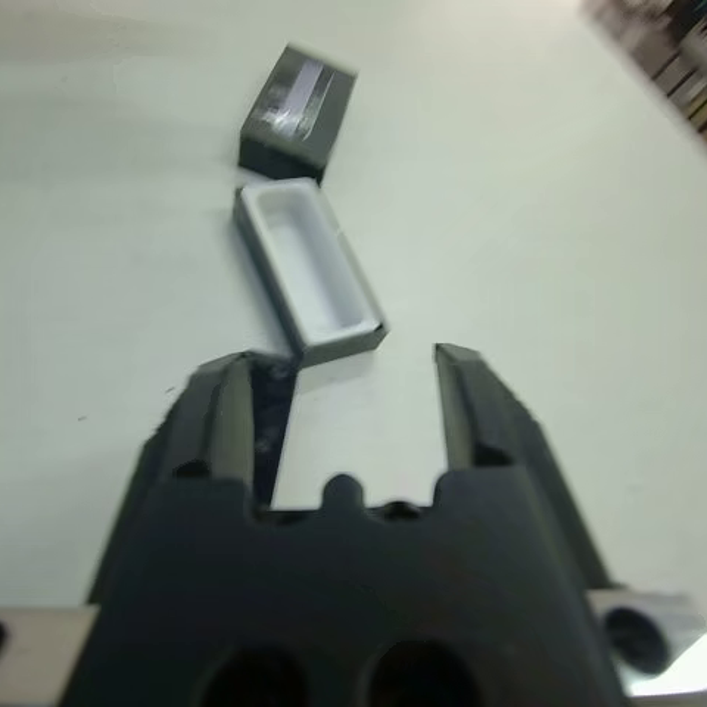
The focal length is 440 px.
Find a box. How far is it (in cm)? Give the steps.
Pixel: (308, 276)
Edge pixels: (270, 182), (347, 355)
Size in the image = sqrt((347 - 270)**2 + (355 - 182)**2) = 189 px
Physical size ~ 10.7 cm
Distance from the camera = focal length * physical size / size in the image = 440 * 10.7 / 189 = 24.9 cm
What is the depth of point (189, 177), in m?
0.257
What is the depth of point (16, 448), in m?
0.172
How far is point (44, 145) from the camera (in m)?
0.236
